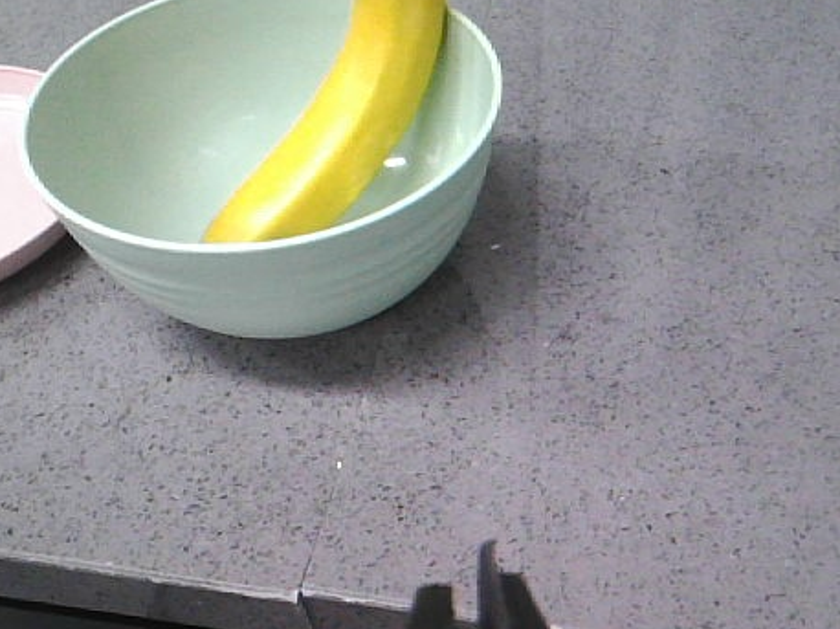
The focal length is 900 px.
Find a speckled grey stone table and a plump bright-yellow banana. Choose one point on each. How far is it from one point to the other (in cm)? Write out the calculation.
Speckled grey stone table: pixel (756, 371), depth ≈ 39.5 cm
Plump bright-yellow banana: pixel (323, 125), depth ≈ 40.5 cm
Difference in the image plane ≈ 22.0 cm
Depth difference = 40.5 - 39.5 = 1.0 cm
Distance = sqrt(difference in the image plane^2 + depth difference^2) = sqrt(22.0^2 + 1.0^2) = 22.0 cm
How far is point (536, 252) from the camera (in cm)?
45.0
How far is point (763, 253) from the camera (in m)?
0.44
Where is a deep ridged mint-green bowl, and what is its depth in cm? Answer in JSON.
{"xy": [342, 259], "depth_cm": 32.9}
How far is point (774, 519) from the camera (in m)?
0.35
